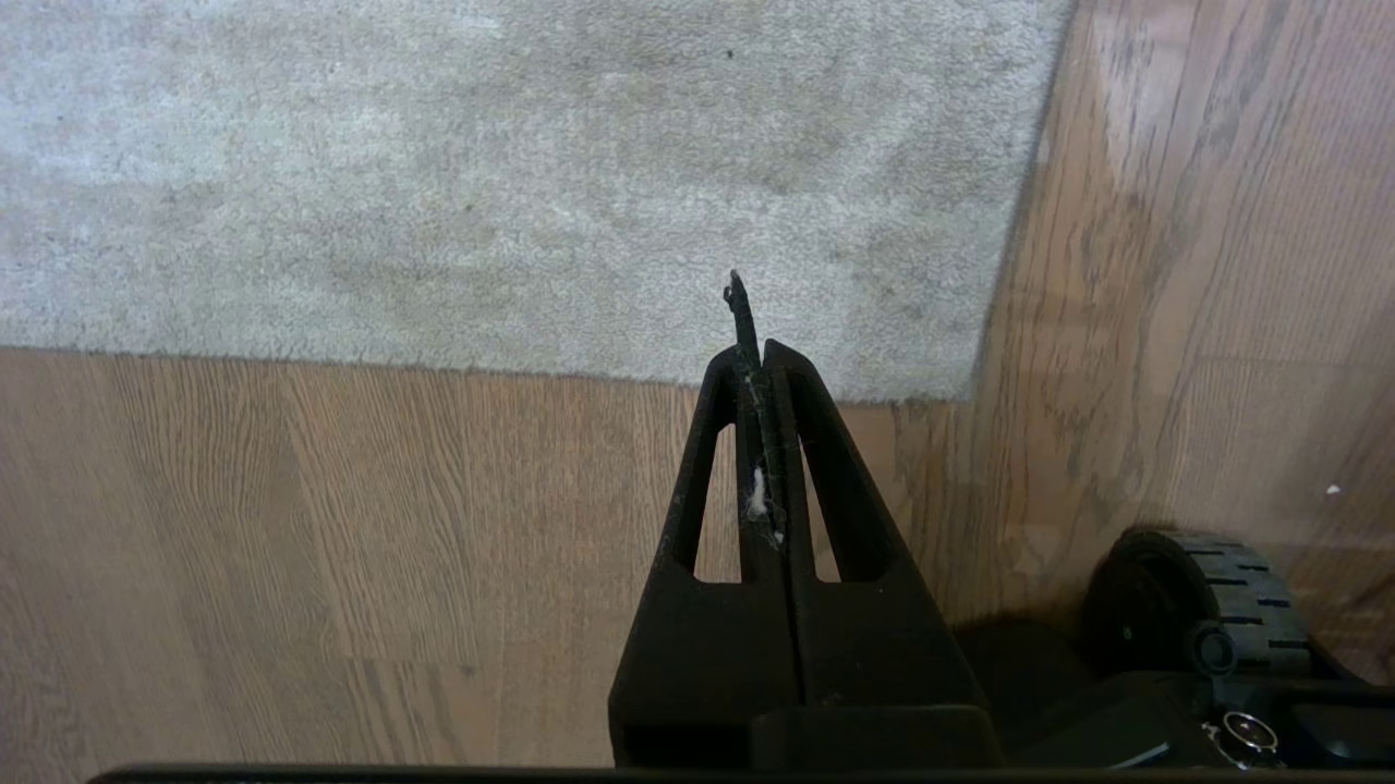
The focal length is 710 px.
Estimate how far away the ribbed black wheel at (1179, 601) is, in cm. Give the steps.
Actual size: about 13.6 cm
Opposite edges: (1087, 599), (1293, 604)
Size in pixels = sqrt((1293 - 1087)^2 + (604 - 599)^2) = 206 px
Depth = focal length * actual size / size in pixels = 710 * 13.6 / 206 = 46.9 cm
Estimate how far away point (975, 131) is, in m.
0.404
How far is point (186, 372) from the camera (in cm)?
50.6
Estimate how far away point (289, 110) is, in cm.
41.4
